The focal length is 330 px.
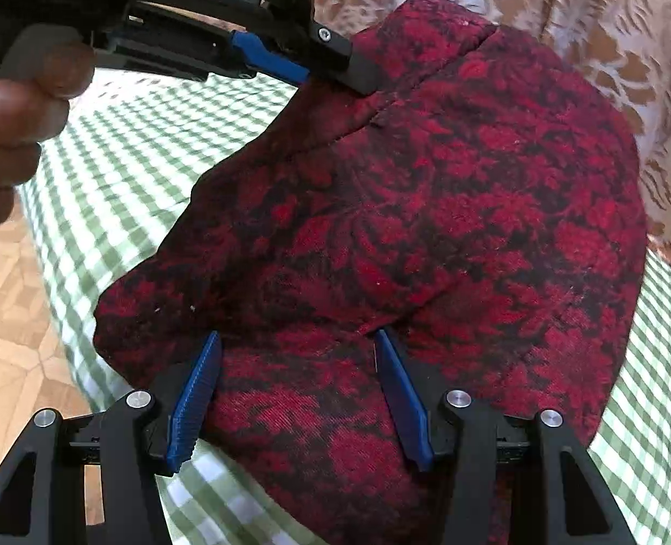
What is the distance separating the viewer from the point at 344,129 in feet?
0.412

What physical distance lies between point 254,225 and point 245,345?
4.6 centimetres

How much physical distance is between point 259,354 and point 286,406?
26mm

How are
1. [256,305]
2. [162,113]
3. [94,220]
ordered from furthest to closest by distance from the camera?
[162,113] > [94,220] > [256,305]

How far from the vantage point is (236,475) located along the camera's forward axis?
136mm

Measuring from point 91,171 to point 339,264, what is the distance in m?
0.341

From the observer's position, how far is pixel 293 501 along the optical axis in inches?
3.32

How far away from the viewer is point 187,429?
7.1cm

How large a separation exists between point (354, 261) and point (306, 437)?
60 mm

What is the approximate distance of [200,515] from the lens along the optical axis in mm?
126

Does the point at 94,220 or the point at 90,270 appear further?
the point at 94,220

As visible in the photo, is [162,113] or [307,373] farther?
[162,113]

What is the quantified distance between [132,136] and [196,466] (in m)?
0.416

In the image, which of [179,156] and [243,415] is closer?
[243,415]

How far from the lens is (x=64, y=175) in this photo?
27.7 cm

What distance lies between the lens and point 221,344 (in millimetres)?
112

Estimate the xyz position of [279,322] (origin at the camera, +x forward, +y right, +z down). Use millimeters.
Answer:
(121, -20, 18)

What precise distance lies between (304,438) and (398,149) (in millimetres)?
107

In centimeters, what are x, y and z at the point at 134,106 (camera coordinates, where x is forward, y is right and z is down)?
(44.8, -34.2, -28.6)

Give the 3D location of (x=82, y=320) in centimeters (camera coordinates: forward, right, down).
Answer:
(18.5, -17.6, 3.7)

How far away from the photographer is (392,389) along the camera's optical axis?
3.66 inches

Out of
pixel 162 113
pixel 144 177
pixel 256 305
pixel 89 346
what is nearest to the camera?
pixel 256 305

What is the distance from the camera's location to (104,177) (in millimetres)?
285
